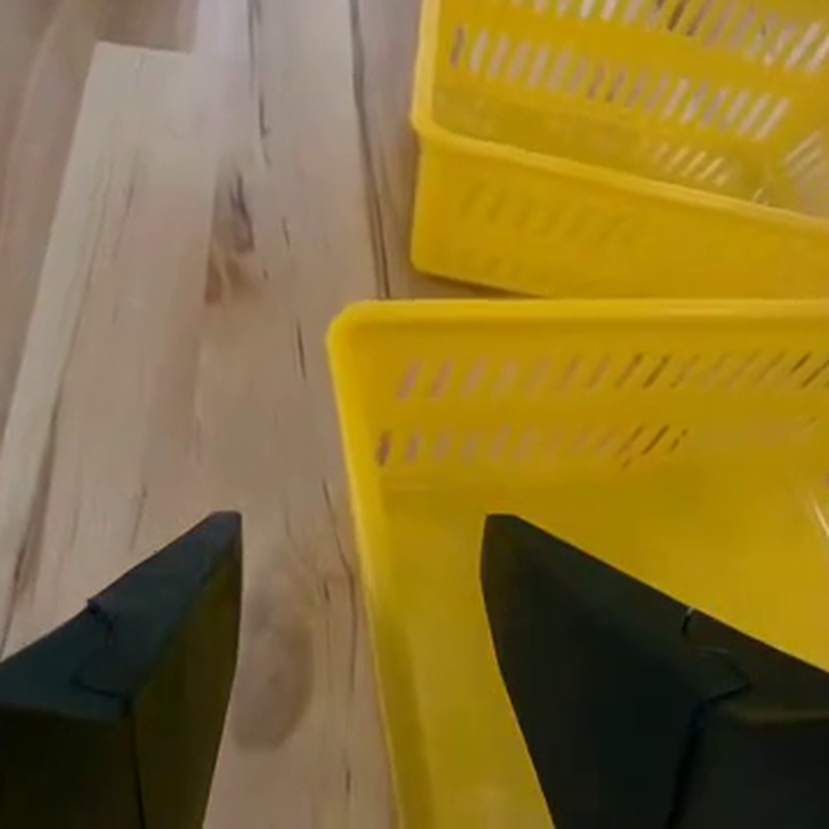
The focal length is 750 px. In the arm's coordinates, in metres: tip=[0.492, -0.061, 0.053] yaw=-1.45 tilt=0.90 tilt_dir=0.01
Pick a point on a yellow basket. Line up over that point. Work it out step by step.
Yellow basket: pixel (689, 148)
Going straight down, the gripper lands at: (318, 656)
Gap right in the picture: about 0.138 m
Gap up in the picture: about 0.185 m
Picture right, in the arm's axes = (cos(yaw), sin(yaw)) = (cos(-1.45), sin(-1.45)) = (0.121, -0.993)
Picture up, in the arm's axes = (-sin(yaw), cos(yaw)) = (0.993, 0.121)
Move = gap right * picture right + gap up * picture up = 0.138 * (0.121, -0.993) + 0.185 * (0.993, 0.121) = (0.200, -0.115) m
Target = tip + move = (0.492, -0.061) + (0.200, -0.115) = (0.692, -0.176) m
Distance to move = sqrt(0.200^2 + (-0.115)^2) = 0.231 m
Lined up before the move (within 0.02 m)? 0.231 >= 0.02, so no
